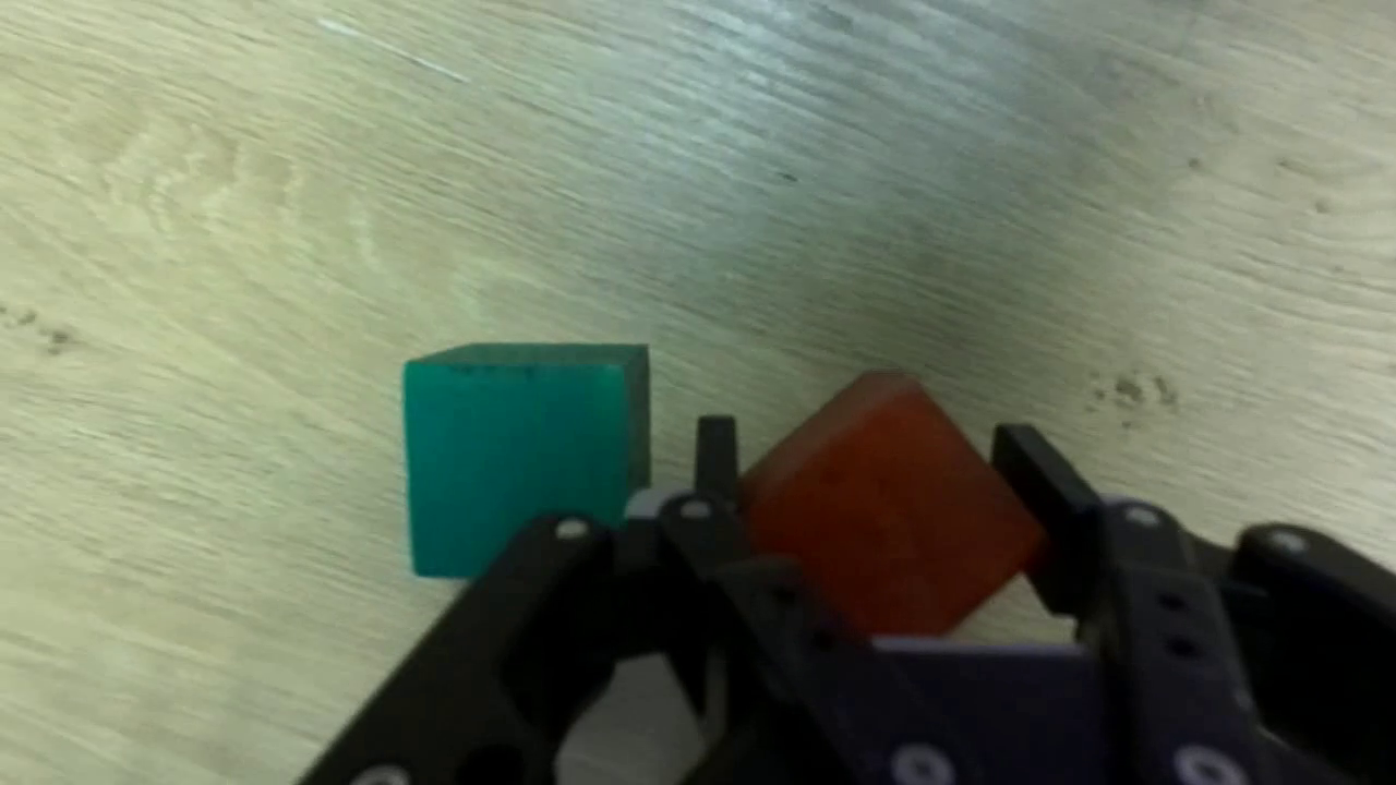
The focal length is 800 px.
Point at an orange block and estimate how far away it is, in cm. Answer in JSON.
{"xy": [875, 497], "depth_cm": 14.1}
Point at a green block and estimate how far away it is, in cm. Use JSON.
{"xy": [526, 412], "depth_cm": 17.0}
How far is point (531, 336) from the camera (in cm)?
21.9
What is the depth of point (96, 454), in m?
0.228
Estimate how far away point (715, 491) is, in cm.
13.3
